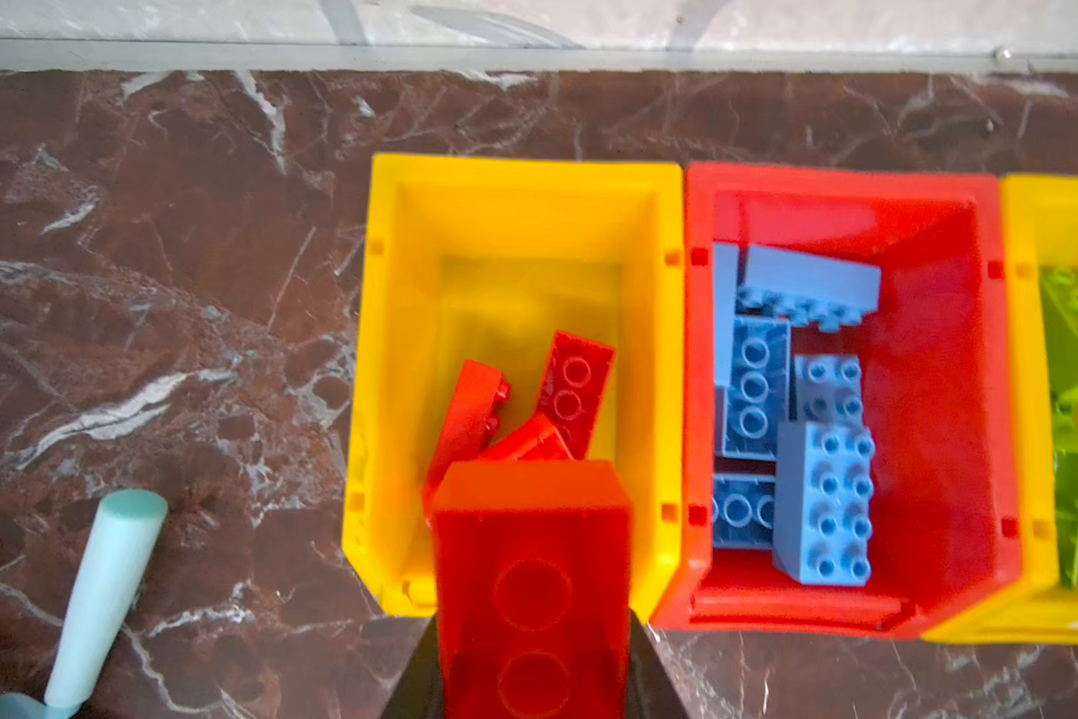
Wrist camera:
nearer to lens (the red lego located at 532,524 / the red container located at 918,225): red lego
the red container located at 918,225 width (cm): 11.9
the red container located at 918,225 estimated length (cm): 18.4
